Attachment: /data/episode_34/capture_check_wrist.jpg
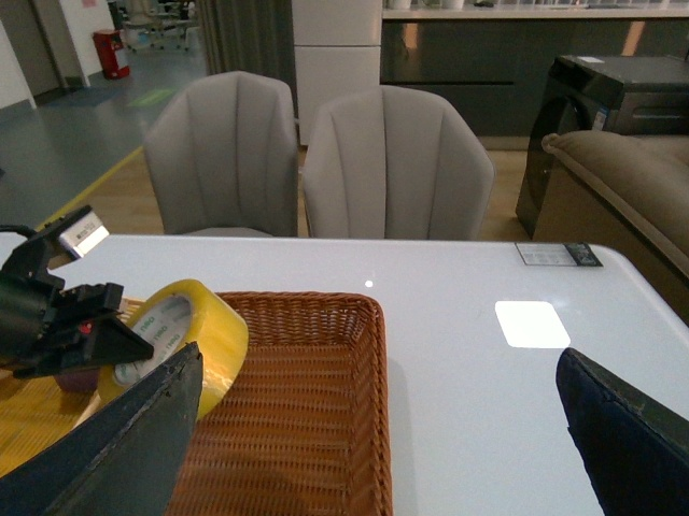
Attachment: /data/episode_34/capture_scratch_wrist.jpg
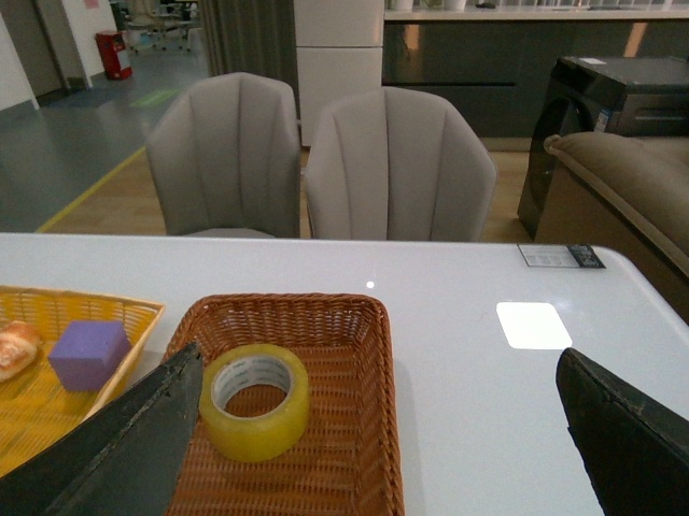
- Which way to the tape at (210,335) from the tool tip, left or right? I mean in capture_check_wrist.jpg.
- left
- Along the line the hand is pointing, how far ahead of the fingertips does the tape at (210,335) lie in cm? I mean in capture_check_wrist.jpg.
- ~18.3 centimetres
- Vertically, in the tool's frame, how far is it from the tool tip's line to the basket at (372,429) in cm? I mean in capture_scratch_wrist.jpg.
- 28.6 centimetres down
